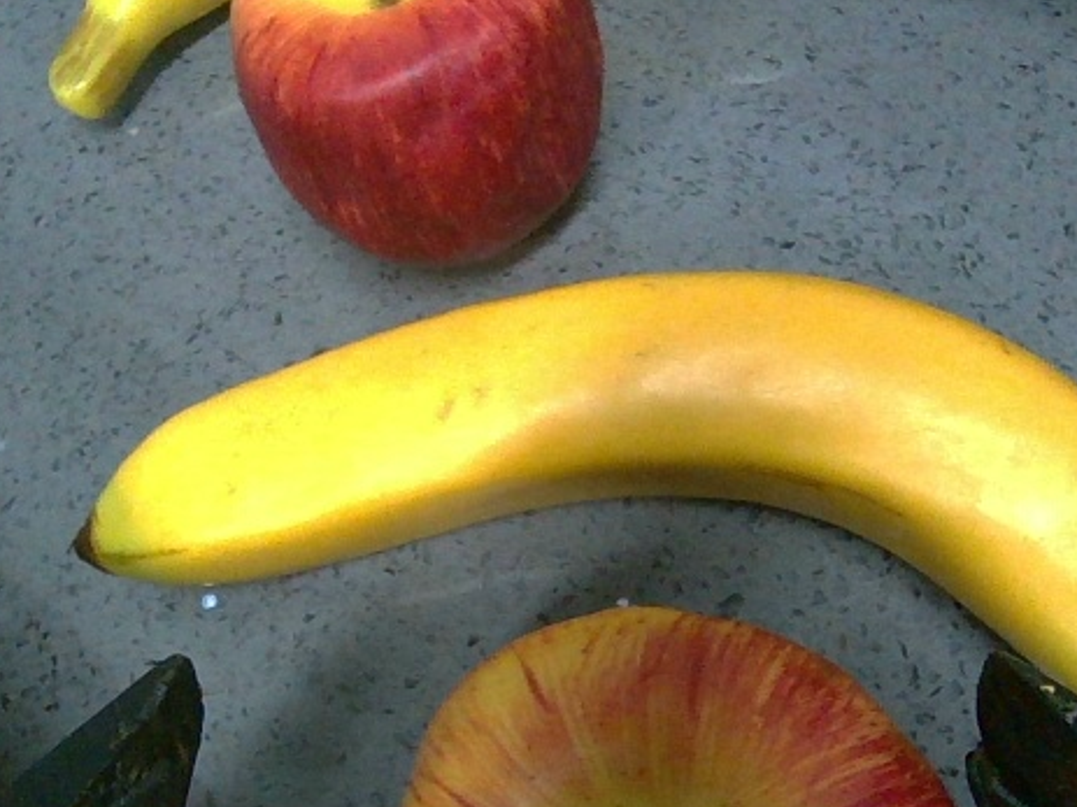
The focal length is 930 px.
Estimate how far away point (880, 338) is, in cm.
14.3
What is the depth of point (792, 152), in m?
0.200
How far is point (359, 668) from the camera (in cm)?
17.6
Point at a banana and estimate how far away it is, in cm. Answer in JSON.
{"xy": [852, 405], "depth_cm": 14.1}
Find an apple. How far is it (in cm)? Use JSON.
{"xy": [419, 45], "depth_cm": 14.9}
